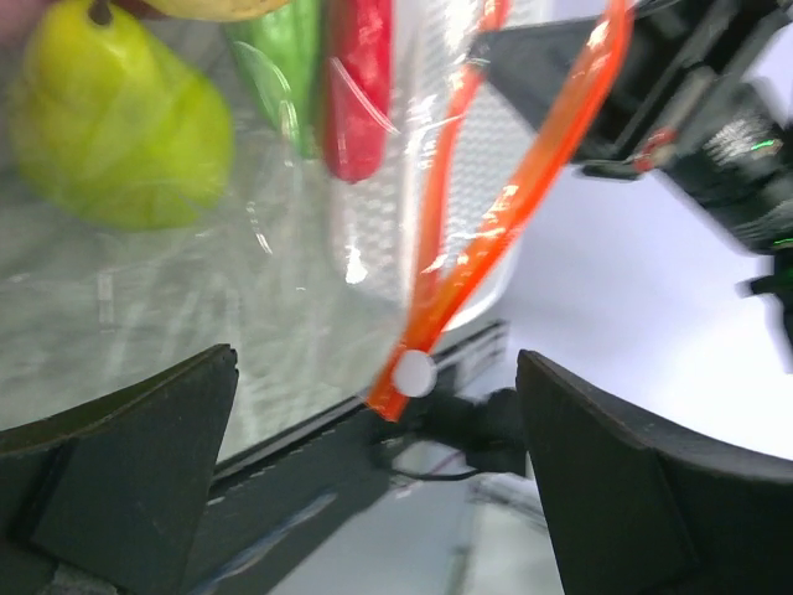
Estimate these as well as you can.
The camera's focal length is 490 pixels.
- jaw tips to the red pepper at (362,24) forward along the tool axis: 11.4 cm
